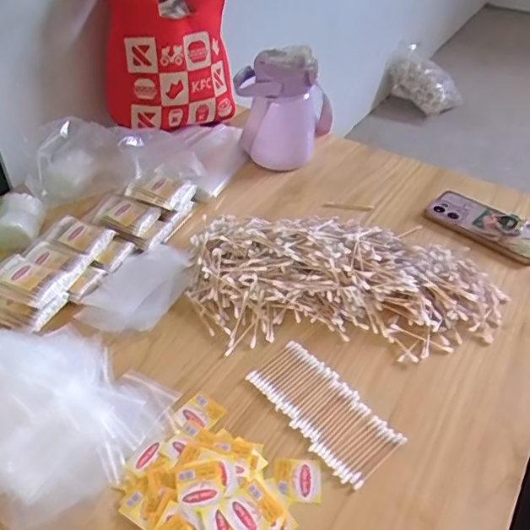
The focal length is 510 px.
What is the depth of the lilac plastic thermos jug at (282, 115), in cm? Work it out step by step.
Edges: (283, 47), (282, 171)
Actual span: about 20.2 cm
Span in pixels = sqrt((283 - 282)^2 + (171 - 47)^2) = 124 px
Depth = focal length * actual span / span in pixels = 510 * 20.2 / 124 = 83.1 cm
